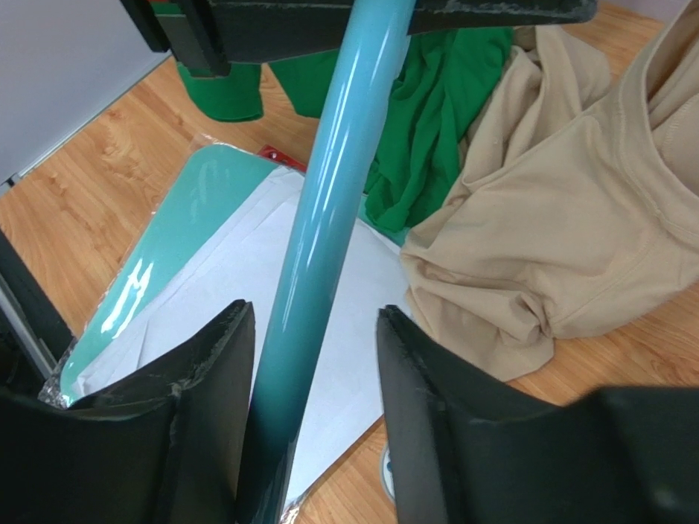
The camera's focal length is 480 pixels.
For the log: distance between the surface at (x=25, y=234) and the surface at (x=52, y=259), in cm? 6.3 centimetres
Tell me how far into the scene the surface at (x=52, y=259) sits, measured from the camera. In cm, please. 54.8 centimetres
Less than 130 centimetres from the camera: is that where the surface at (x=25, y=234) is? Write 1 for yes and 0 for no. 1
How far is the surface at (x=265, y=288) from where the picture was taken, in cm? 45.7 centimetres
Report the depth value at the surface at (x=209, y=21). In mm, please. 108 millimetres
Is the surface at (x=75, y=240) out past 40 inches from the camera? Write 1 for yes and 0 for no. 0
